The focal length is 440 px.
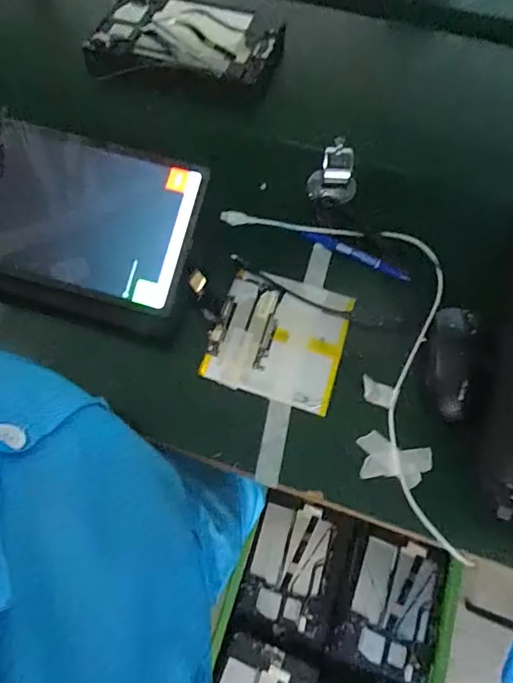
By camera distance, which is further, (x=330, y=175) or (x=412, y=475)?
(x=330, y=175)

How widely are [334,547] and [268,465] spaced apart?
1.859 ft

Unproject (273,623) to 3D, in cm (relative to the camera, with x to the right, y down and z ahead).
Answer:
(2.9, 51.0, 80.8)

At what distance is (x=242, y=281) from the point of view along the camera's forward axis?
1.507ft

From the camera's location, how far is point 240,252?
0.471m

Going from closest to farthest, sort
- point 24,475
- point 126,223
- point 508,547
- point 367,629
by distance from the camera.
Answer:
1. point 24,475
2. point 508,547
3. point 126,223
4. point 367,629

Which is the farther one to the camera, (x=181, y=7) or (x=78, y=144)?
(x=181, y=7)

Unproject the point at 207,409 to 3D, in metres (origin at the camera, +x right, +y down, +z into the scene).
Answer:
(-0.046, 0.063, 0.415)

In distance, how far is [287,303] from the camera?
455 millimetres

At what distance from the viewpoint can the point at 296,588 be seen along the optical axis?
0.836m

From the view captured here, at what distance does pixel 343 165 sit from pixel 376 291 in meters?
0.145

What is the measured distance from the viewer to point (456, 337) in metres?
0.428

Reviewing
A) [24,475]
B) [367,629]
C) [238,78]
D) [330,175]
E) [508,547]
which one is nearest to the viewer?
[24,475]

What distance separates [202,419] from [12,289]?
0.233 meters

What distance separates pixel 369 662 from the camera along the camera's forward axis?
76.9 centimetres

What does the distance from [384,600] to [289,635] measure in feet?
0.597

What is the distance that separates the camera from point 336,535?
2.847ft

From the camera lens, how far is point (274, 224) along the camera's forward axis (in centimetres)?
46.9

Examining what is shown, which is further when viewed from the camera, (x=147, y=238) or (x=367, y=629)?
(x=367, y=629)

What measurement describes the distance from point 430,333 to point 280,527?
0.585 metres

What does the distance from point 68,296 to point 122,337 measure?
6.7cm

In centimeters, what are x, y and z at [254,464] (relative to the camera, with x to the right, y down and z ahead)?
(-0.2, 10.8, 39.0)

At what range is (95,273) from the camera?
428 millimetres
